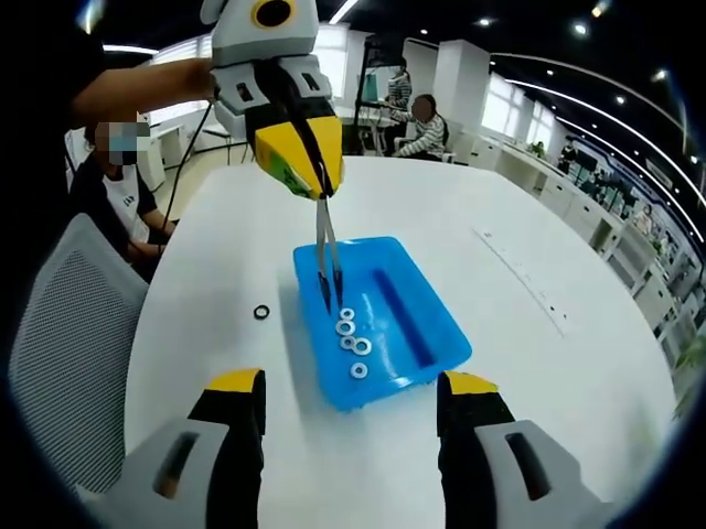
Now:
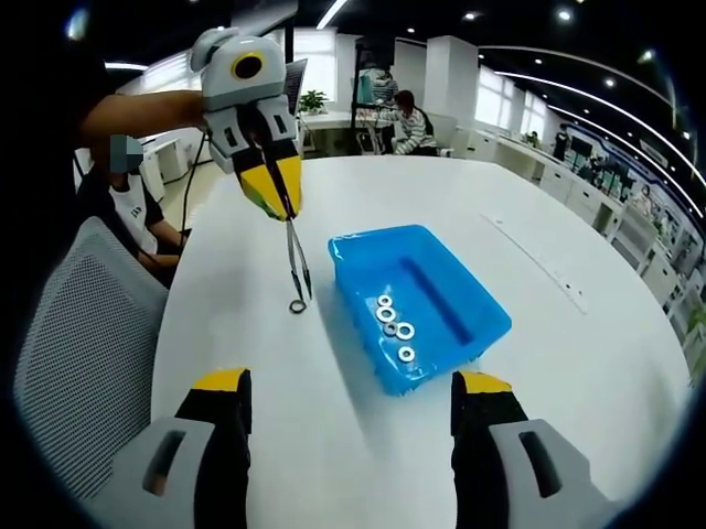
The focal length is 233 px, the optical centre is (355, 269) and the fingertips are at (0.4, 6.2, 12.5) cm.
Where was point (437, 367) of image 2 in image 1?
[389, 387]
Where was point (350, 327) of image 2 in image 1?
[307, 338]
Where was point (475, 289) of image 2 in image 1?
[439, 309]
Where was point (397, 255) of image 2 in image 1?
[367, 266]
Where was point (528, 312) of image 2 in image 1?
[506, 333]
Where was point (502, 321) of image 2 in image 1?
[463, 347]
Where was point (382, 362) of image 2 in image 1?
[332, 376]
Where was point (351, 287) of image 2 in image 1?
[313, 297]
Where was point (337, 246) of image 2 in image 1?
[302, 255]
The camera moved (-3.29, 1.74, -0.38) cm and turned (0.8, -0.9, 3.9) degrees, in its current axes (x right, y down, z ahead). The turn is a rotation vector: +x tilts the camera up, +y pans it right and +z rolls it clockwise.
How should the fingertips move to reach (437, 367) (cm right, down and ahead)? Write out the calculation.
In image 1: (389, 387)
Lens distortion: too large to triangulate
Depth by eye ≈ 14.1 cm
Right of the camera ≈ 5.5 cm
Down from the camera ≈ 6.6 cm
From the fingertips = (right, down, depth) - fingertips = (5.5, 6.6, 14.1) - (0.4, 6.2, 12.5) = (5.1, 0.4, 1.6) cm
Between the fingers? no
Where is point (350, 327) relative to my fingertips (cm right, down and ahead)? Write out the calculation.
In image 1: (307, 338)
Lens distortion: small
With the camera's turn undone = (307, 338) rotated by (-0.8, 0.9, -3.9) degrees = (316, 344)
Disparity in x = 316 - 350 = -34 px
Pixels from centre = 316 - 355 = -39 px
Depth = (focal length × move right - pixels from centre × move ahead) / disparity = (233 × (-3.29) - (-39) × (-0.38)) / (-34) = (-766.57 - 14.82) / (-34) = -781.39 / (-34) = 23.0 cm
Right of the camera ≈ -0.5 cm
Down from the camera ≈ 5.9 cm
From the fingertips = (right, down, depth) - fingertips = (-0.5, 5.9, 23.0) - (0.4, 6.2, 12.5) = (-0.9, -0.3, 10.5) cm
Between the fingers? no
